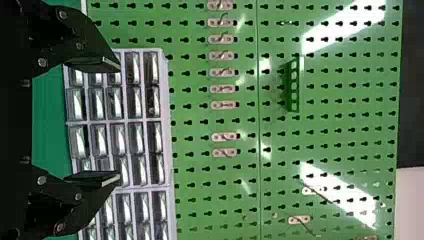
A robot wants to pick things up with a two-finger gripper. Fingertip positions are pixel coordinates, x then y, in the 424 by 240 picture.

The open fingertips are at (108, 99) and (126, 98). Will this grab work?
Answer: Yes

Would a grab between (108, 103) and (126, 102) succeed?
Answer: Yes

